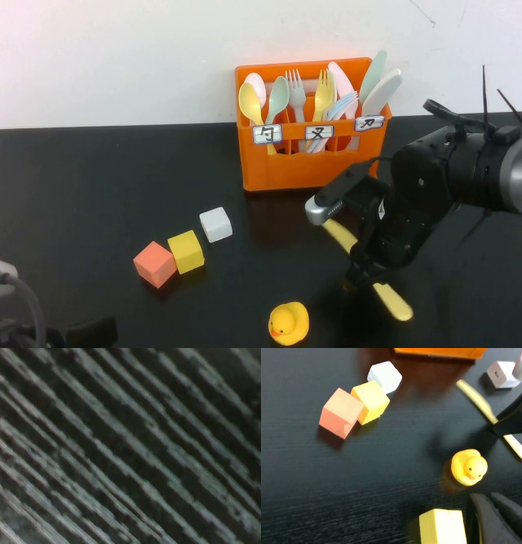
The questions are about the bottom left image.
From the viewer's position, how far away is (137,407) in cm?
11.1

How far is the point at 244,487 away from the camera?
0.368 feet

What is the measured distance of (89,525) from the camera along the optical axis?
11.5 centimetres

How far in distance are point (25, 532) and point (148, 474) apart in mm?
27

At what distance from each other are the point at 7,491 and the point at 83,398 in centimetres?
2.4

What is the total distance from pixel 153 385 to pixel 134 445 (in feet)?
0.040

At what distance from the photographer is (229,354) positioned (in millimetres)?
109

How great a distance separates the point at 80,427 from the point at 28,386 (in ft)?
0.040

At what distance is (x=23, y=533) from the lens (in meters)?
0.117

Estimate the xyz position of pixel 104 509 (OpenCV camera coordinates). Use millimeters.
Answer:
(-5, 13, 115)

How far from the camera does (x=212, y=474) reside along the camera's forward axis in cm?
11.2

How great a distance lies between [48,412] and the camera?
0.113 meters

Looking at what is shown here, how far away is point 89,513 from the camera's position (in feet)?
0.378

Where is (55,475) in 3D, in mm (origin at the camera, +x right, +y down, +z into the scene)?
(-15, 6, 114)

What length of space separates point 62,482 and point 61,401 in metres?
0.016

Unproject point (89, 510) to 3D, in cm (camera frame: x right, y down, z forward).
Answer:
(-0.8, 1.3, 11.5)

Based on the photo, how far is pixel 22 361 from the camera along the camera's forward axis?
112 mm
